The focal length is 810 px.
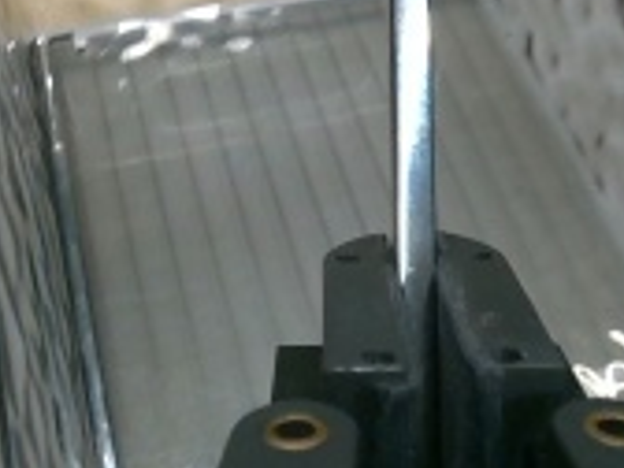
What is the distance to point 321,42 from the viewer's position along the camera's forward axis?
0.256m

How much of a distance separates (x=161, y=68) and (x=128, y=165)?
0.121ft

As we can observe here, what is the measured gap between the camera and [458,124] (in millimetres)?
240

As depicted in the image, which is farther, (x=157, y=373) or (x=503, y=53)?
(x=503, y=53)

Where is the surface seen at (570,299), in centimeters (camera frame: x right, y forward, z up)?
(6.8, 21.0, -1.7)

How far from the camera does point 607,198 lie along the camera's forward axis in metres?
0.221

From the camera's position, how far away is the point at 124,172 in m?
0.227

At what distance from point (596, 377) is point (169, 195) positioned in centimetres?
12.2

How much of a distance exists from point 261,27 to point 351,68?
33 millimetres

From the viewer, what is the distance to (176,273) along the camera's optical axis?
0.212 meters

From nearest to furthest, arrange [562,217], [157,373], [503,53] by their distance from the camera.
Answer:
[157,373]
[562,217]
[503,53]

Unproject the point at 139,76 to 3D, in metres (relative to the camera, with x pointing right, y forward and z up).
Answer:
(-0.052, 0.246, 0.048)

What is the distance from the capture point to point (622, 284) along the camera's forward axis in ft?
0.696

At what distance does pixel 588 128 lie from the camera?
0.223 m

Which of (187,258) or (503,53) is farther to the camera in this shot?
(503,53)

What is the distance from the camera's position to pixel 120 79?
24.5 centimetres

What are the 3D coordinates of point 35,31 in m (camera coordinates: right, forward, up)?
(-0.084, 0.248, 0.061)

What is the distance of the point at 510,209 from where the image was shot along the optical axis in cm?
22.4

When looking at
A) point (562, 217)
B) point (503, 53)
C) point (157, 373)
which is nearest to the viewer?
point (157, 373)

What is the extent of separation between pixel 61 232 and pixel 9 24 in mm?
61

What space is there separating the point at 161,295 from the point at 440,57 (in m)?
0.115

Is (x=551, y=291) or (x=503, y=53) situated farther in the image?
(x=503, y=53)

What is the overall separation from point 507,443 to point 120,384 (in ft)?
0.451
